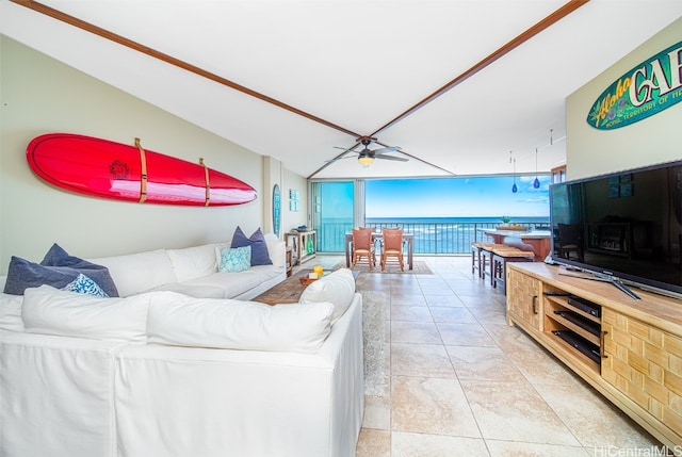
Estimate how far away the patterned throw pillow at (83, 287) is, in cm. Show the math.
Endpoints: (63, 288), (109, 297)
Actual span ≈ 27.8 cm
Apparent span = √((109 − 63)² + (297 − 288)²) = 47 px
Focal length ≈ 260 px
Distance = focal length × actual span ÷ apparent span = 260 × 27.8 ÷ 47 = 153.8 cm
